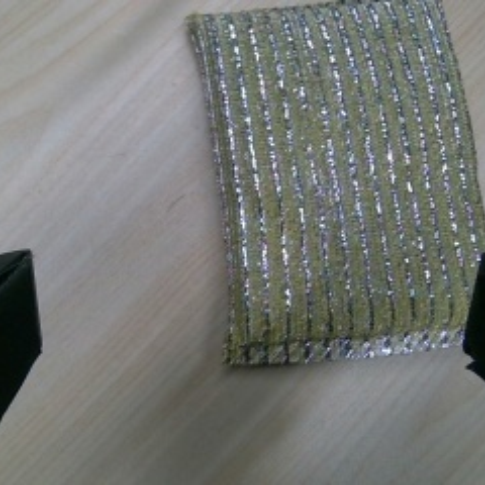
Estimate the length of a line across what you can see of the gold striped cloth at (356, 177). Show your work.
Real size ≈ 8.6 cm
Opposite edges: (223, 192), (474, 165)
Size in pixels = √((474 - 223)² + (192 - 165)²) = 252 px
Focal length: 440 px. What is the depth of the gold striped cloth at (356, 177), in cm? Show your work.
Distance = focal length × real size / size in pixels = 440 × 8.6 / 252 = 15.0 cm
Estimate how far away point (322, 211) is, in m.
0.145
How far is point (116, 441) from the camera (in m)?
0.144
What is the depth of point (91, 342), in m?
0.149
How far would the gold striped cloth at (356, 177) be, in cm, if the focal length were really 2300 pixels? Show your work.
Distance = focal length × real size / size in pixels = 2300 × 8.6 / 252 = 78.5 cm
